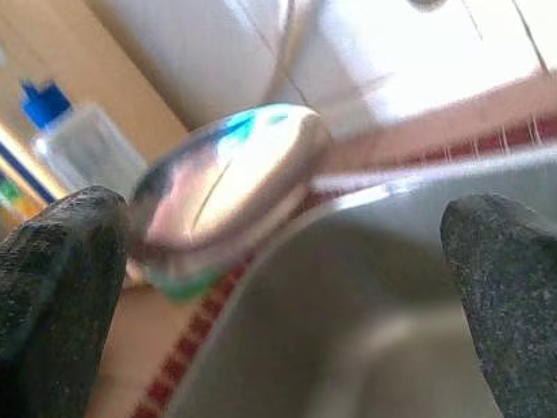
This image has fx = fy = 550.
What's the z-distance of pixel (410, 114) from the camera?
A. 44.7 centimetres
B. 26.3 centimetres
A
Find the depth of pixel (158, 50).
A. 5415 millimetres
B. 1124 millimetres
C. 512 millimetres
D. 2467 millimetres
C
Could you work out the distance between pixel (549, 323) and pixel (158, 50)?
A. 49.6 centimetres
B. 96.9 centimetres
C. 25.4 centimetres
A
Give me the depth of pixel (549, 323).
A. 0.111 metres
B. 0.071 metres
B
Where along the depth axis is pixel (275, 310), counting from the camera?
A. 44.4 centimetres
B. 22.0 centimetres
A
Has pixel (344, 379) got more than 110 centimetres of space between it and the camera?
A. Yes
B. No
B
